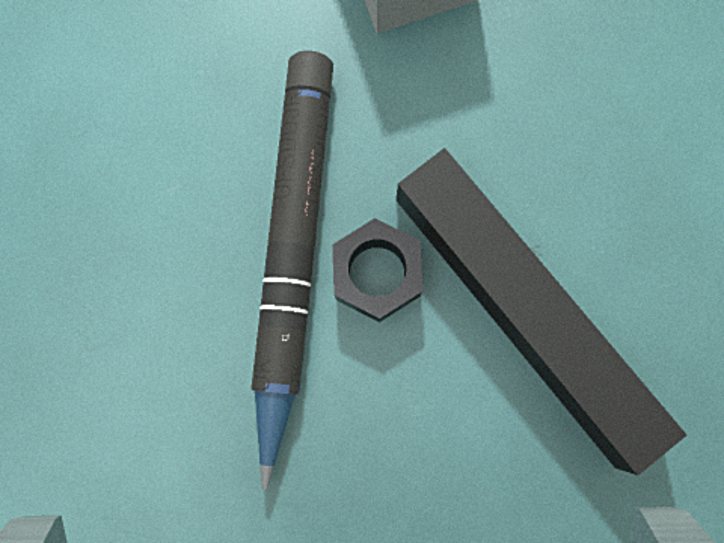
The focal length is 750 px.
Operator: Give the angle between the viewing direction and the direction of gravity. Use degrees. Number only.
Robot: 9
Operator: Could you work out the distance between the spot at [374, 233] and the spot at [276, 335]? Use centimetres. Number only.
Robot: 3.1
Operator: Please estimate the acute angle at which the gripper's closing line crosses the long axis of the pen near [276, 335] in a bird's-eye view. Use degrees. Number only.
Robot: 84
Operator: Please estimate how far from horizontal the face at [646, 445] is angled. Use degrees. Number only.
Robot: 0
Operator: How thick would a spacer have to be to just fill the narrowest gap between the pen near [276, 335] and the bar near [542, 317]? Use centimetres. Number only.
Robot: 1.7
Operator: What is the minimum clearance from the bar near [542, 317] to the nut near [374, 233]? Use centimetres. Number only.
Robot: 0.3
